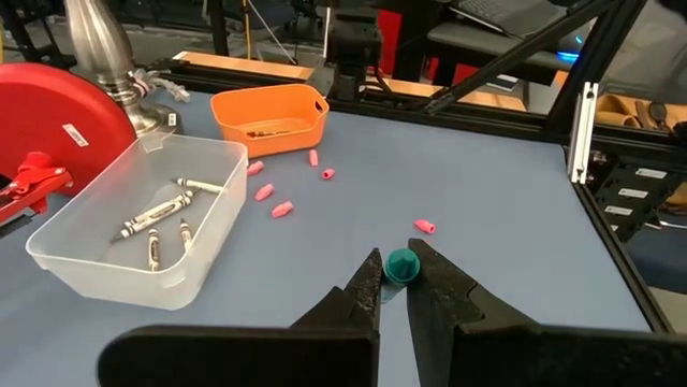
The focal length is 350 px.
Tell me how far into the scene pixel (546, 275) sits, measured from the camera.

37.2 centimeters

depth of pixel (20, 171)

33.6 centimeters

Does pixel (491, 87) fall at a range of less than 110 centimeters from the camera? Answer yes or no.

yes

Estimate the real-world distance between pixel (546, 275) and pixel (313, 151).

32.4 centimeters

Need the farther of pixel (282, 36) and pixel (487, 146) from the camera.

pixel (282, 36)

